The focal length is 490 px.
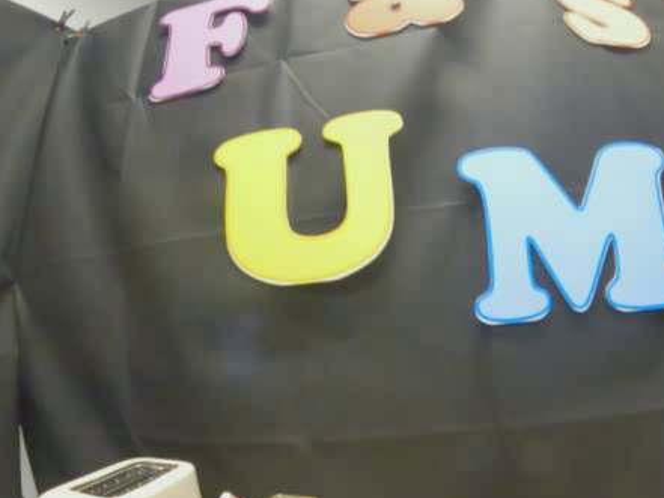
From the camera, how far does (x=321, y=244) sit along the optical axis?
0.821 metres

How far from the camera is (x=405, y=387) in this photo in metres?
0.739

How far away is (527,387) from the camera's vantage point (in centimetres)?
68.7

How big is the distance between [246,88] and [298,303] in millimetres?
539

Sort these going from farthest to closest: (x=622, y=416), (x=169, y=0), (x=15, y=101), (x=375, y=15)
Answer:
(x=169, y=0) → (x=15, y=101) → (x=375, y=15) → (x=622, y=416)

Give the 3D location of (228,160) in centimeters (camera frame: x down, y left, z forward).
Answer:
(-20.0, 20.0, 91.0)

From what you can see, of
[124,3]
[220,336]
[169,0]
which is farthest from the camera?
[124,3]

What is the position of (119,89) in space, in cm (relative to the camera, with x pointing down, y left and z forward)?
(-48.2, 53.5, 108.9)

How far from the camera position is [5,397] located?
79.4 centimetres

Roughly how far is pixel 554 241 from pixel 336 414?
490 millimetres

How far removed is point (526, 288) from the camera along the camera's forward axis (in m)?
0.728

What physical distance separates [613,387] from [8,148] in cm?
144.4

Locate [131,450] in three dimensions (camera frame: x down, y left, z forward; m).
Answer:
(0.445, 0.411, 0.827)

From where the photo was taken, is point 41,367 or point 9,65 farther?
point 9,65

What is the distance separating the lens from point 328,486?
2.386 ft

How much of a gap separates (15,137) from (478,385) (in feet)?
4.150

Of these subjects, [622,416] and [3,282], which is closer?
[622,416]

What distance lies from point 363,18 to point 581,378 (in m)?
0.928

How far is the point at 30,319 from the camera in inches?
36.68

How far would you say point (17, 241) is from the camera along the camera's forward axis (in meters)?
0.974

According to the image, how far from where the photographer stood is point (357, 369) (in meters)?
0.764

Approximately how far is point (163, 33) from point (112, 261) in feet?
2.352

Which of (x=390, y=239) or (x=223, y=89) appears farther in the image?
(x=223, y=89)
